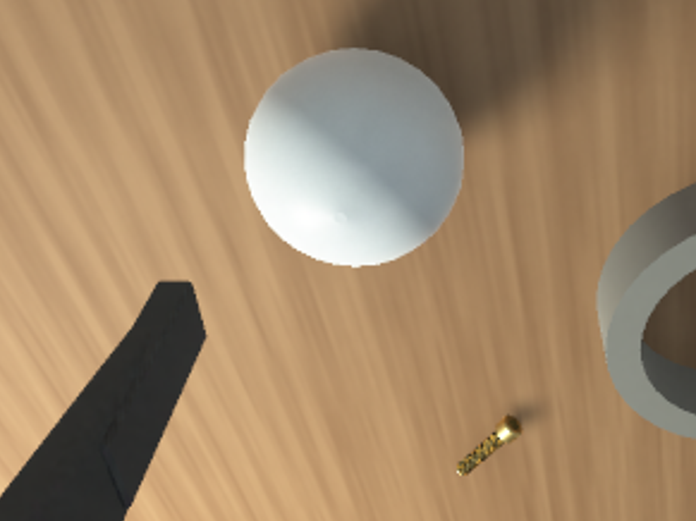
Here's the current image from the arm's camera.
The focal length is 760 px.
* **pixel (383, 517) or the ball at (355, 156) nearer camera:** ball at (355, 156)
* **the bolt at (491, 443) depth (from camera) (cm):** 29.5
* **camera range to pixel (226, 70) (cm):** 22.4
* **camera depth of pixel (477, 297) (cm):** 26.1
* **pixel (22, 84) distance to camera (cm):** 23.7
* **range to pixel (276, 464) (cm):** 32.9
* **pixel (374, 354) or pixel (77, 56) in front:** pixel (77, 56)
